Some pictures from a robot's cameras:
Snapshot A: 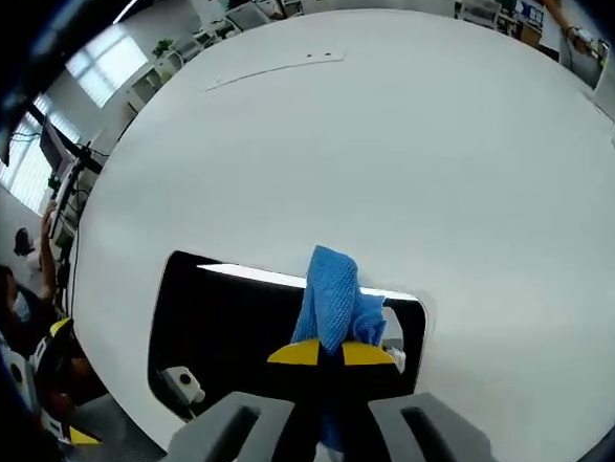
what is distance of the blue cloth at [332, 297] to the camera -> Approximately 10.0 cm.
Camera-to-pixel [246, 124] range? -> 23.9 cm, roughly.
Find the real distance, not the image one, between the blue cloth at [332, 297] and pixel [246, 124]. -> It's about 23.0 cm.
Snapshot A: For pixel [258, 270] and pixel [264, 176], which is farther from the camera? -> Pixel [264, 176], it's more distant.
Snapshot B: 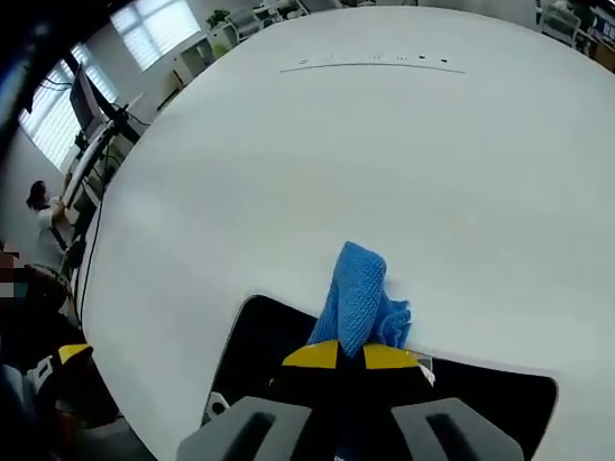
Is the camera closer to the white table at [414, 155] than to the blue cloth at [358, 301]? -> no
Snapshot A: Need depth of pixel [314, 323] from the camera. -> Pixel [314, 323] sits about 10.5 cm away.
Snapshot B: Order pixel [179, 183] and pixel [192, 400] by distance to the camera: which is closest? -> Pixel [192, 400] is the nearer one.
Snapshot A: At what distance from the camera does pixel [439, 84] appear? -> Approximately 20.1 cm.
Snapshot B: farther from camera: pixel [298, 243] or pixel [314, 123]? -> Pixel [314, 123] is deeper.
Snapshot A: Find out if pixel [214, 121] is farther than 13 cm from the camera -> yes
